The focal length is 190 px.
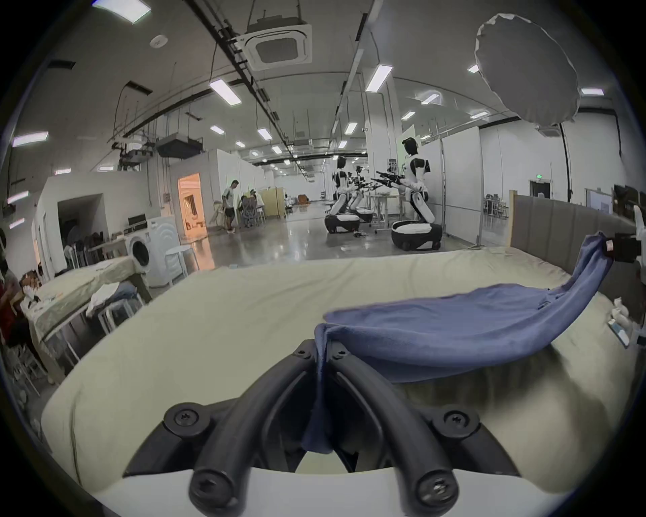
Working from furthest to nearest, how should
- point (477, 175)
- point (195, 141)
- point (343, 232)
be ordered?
point (195, 141)
point (343, 232)
point (477, 175)

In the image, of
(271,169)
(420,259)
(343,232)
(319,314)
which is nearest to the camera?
(319,314)

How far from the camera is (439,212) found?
3187 millimetres

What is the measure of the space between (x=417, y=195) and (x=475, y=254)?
5.944 ft

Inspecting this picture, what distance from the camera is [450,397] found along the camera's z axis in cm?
20.9

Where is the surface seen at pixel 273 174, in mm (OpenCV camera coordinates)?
(-2089, -3572, 7374)

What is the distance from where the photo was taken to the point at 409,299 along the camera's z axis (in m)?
0.494

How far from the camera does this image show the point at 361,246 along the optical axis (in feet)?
9.828

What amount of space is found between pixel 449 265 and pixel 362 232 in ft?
10.126

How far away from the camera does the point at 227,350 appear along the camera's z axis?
0.364 metres

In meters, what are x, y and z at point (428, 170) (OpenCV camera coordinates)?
(1.456, -1.229, 2.201)

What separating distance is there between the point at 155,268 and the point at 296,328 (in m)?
2.356

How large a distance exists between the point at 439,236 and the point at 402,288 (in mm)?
2254

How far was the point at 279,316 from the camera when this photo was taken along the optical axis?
19.49 inches

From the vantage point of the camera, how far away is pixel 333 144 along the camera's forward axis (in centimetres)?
745.1

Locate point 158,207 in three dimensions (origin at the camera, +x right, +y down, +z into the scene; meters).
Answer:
(-6.038, -1.919, 5.142)

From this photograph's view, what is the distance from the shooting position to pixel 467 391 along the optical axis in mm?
206

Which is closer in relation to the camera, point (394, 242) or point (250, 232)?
point (394, 242)

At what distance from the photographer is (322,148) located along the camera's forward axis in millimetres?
7656

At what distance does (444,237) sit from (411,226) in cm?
122.3

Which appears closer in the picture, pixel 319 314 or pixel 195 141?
pixel 319 314

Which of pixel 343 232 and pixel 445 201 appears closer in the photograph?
pixel 445 201

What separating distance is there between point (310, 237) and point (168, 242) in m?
2.664
